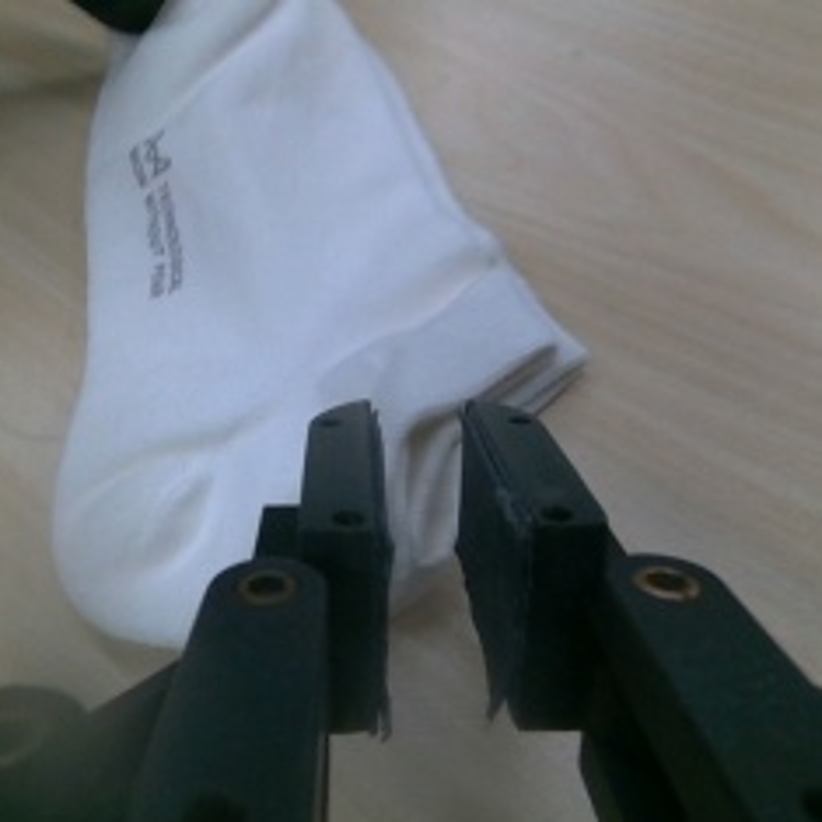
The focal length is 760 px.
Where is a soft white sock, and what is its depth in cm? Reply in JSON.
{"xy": [306, 288], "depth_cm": 14.0}
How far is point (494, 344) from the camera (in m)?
0.13
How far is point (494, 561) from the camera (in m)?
0.08
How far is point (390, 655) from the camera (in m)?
0.12
